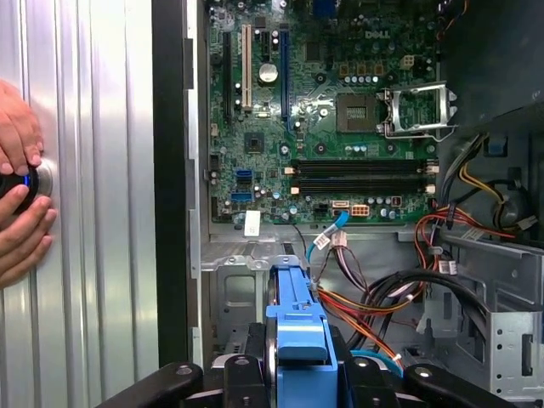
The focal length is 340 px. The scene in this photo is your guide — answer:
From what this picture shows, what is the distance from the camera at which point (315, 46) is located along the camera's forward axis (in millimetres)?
356

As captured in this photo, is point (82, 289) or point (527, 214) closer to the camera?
point (527, 214)

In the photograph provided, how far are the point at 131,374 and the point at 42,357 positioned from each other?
0.106 meters

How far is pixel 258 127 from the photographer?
36.0 centimetres

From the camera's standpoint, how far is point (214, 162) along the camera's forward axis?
359 millimetres

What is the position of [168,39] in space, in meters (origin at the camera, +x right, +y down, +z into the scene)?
(-0.063, -0.104, 0.205)

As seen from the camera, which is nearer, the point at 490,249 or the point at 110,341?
the point at 490,249

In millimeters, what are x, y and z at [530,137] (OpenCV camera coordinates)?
(282, -78, 362)

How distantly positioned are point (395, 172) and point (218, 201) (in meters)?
0.191

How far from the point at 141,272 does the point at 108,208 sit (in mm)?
83

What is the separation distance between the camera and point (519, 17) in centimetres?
24.7

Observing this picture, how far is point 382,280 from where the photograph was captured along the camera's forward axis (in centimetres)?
33.2

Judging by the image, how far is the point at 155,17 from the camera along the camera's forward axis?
0.203 meters

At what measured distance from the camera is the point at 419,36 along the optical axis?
0.353 meters

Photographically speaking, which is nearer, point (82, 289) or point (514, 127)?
point (514, 127)

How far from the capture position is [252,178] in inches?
14.18

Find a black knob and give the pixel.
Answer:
(11, 184)

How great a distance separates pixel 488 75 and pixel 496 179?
0.437ft
